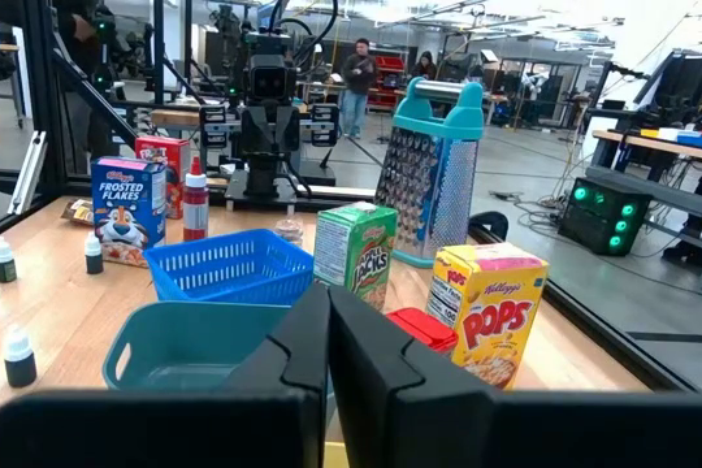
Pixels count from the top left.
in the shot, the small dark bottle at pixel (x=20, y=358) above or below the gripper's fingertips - Below
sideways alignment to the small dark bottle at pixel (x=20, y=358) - 210 mm left
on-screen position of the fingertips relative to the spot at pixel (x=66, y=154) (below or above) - Below
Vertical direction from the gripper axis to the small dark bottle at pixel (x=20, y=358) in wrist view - Down
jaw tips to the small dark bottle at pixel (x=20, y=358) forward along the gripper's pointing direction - 160 mm
